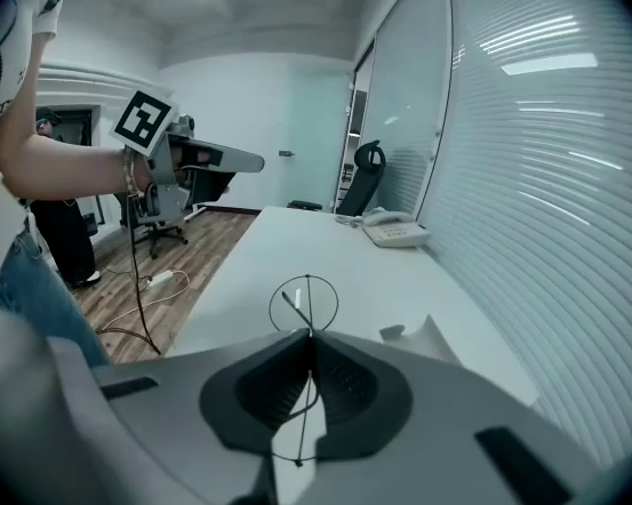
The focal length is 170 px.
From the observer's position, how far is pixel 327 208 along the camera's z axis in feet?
8.64

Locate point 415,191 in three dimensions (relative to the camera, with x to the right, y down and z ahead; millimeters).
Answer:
(447, -274, 686)

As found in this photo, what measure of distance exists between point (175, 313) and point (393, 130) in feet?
5.89

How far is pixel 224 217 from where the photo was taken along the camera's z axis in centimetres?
240.2

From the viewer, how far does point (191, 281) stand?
47.27 inches

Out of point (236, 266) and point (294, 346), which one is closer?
point (294, 346)

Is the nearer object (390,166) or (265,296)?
(265,296)

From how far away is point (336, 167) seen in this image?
233.4cm

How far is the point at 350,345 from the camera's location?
0.08 m

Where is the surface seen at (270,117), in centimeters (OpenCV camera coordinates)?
(-62.2, -181.7, 192.4)

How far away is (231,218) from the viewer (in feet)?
7.81

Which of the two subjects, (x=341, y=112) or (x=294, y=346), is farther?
(x=341, y=112)

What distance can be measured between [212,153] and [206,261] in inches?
62.94

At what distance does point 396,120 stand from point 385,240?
0.84 metres

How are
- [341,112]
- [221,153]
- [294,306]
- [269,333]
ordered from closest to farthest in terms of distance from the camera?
[221,153]
[269,333]
[294,306]
[341,112]

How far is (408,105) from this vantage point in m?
0.68

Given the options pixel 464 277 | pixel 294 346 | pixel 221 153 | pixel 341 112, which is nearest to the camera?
pixel 294 346

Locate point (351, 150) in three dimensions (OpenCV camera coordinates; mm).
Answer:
(507, -1474, 2237)

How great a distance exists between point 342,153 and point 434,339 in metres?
2.54

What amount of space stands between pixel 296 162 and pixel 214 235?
1.47m

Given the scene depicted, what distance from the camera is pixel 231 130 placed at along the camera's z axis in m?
1.97

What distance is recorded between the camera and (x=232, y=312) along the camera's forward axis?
0.25m

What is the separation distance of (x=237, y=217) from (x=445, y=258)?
260.3 centimetres
